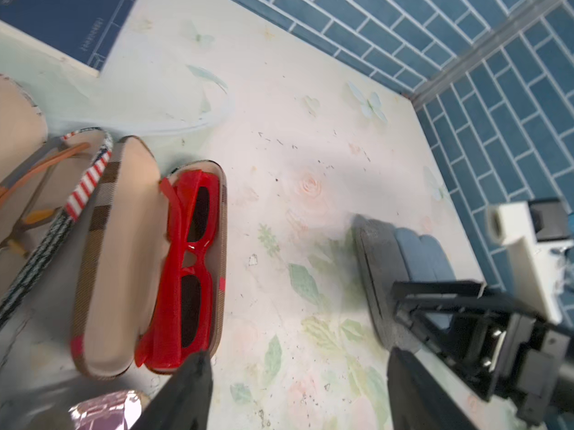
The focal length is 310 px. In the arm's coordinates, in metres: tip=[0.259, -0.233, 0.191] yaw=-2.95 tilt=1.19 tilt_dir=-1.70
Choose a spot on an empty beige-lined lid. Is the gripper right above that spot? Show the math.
Empty beige-lined lid: pixel (112, 291)
Spot straight below the gripper: (134, 386)
Gap right in the image ~ -0.037 m
Gap up in the image ~ 0.046 m
Image right, in the arm's axes = (cos(yaw), sin(yaw)) = (cos(-2.95), sin(-2.95)) = (-0.982, -0.190)
Image up, in the arm's axes = (-sin(yaw), cos(yaw)) = (0.190, -0.982)
Move = gap right * image right + gap up * image up = -0.037 * (-0.982, -0.190) + 0.046 * (0.190, -0.982) = (0.045, -0.038) m
Target = tip + move = (0.259, -0.233) + (0.045, -0.038) = (0.304, -0.271) m
Distance to move = sqrt(0.045**2 + (-0.038)**2) = 0.059 m
Lined up (within 0.02 m)? 0.059 >= 0.02, so no
